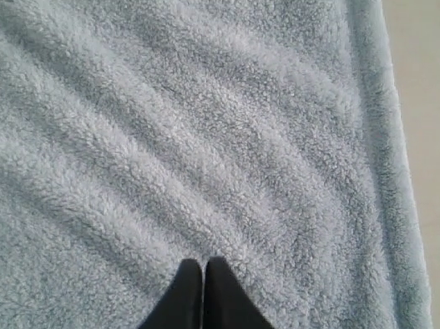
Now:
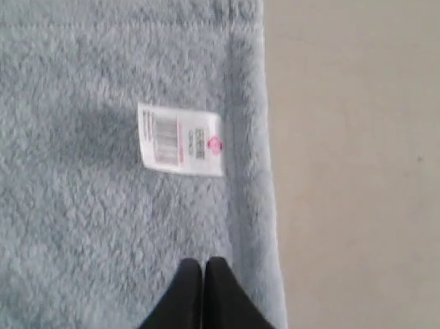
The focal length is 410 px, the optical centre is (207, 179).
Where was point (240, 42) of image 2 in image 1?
out of view
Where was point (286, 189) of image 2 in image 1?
out of view
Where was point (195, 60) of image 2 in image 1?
out of view
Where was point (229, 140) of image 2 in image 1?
out of view
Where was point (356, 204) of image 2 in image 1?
out of view
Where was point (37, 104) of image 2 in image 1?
out of view
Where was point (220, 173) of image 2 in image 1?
out of view
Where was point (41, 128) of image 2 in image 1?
out of view
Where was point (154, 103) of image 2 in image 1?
out of view
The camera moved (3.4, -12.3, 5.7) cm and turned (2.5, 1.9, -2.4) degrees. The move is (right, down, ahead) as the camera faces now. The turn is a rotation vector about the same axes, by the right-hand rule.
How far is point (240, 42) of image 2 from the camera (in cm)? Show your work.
Match in image 1: out of view, so can't triangulate
Depth by eye ≈ 22.3 cm
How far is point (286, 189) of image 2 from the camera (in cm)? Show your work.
Match in image 1: out of view, so can't triangulate
Depth by eye ≈ 21.0 cm
